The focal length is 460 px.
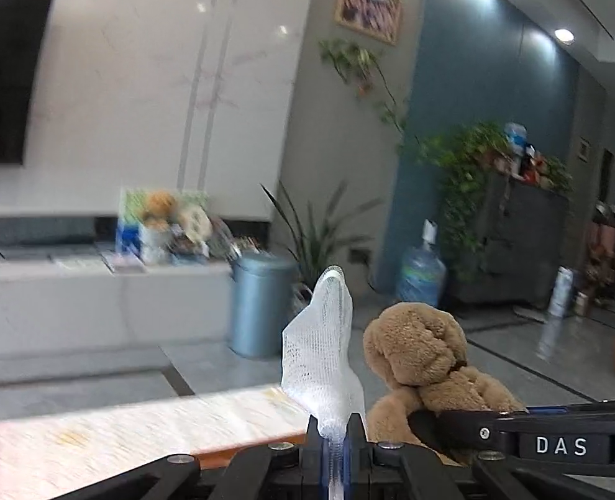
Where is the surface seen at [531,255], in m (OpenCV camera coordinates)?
(1.618, 0.004, 3.103)

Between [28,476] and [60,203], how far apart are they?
151.6cm

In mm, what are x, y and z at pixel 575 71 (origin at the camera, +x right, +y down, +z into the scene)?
(2381, -1735, 3519)

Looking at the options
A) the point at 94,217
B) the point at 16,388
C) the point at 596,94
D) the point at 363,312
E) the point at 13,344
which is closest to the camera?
the point at 16,388

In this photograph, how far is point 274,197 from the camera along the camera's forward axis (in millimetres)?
2227

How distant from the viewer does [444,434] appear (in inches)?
7.66

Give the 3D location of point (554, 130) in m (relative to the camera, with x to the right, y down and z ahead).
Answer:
(2.068, -1.088, 3.486)

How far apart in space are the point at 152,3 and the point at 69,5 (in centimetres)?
35.3

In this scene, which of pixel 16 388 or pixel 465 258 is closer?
pixel 16 388

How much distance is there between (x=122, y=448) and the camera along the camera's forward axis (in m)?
0.491

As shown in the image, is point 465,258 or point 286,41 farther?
point 465,258

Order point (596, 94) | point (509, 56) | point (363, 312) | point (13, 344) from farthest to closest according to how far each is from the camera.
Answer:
1. point (596, 94)
2. point (509, 56)
3. point (363, 312)
4. point (13, 344)

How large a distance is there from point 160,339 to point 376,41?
187.3 cm

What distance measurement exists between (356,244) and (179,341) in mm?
1179

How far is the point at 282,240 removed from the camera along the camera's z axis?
7.561 feet

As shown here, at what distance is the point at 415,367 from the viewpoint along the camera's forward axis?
8.35 inches

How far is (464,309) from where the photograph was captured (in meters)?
3.014

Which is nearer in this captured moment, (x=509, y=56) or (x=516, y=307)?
(x=509, y=56)

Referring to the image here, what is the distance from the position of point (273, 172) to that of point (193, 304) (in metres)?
0.747

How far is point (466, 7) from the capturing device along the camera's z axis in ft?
8.676

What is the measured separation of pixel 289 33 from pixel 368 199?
1006mm

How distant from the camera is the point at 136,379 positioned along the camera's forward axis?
58.75 inches

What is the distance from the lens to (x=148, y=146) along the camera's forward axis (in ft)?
6.023
